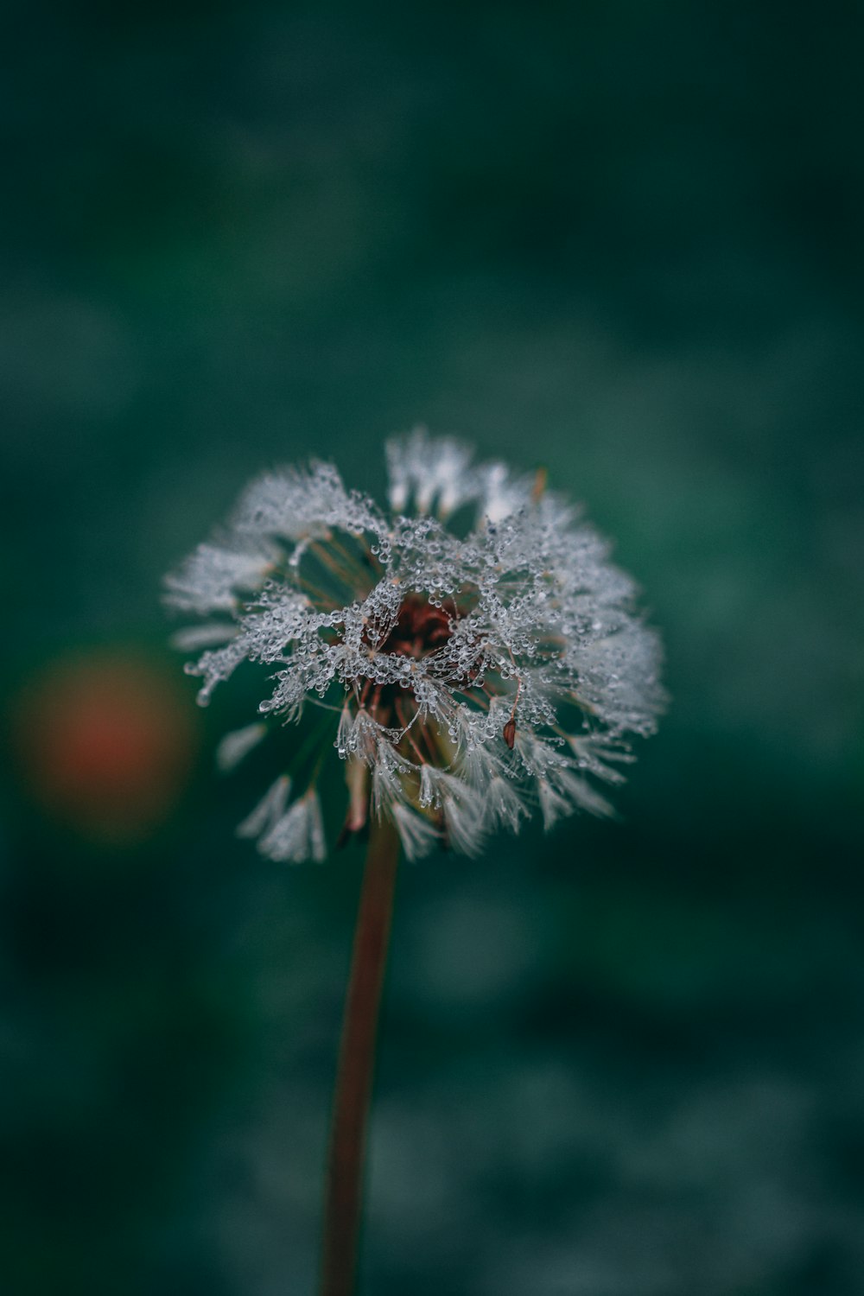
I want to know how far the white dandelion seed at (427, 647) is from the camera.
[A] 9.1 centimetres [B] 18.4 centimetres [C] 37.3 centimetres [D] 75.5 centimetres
[A]
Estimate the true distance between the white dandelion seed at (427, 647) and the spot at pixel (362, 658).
0.7 centimetres
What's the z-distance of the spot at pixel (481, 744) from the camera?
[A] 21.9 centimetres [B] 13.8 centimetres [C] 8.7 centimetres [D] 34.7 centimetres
[C]
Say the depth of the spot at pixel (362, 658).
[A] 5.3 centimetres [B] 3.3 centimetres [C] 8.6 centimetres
[C]
